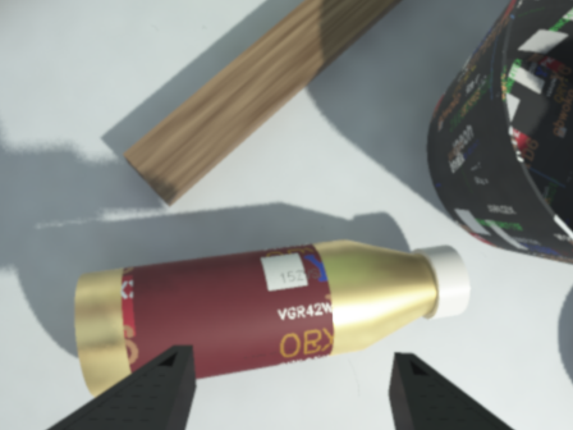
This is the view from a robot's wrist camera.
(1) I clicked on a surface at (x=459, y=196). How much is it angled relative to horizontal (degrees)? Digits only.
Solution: 79
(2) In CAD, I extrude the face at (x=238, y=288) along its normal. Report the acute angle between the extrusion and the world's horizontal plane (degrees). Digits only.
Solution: 65
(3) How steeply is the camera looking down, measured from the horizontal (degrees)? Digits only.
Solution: 77
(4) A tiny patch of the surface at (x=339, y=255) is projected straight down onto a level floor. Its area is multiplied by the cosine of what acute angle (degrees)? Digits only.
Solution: 47
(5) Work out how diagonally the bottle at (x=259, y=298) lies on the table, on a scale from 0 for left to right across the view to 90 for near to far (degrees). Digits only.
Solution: 8
